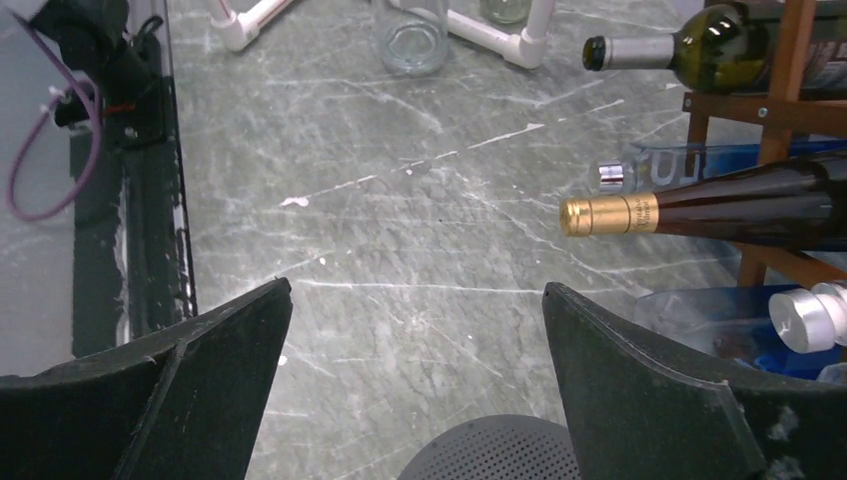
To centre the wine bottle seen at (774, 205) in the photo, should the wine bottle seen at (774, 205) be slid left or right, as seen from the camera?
left
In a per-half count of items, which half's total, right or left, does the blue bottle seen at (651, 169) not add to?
left
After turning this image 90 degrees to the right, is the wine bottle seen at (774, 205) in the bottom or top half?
bottom
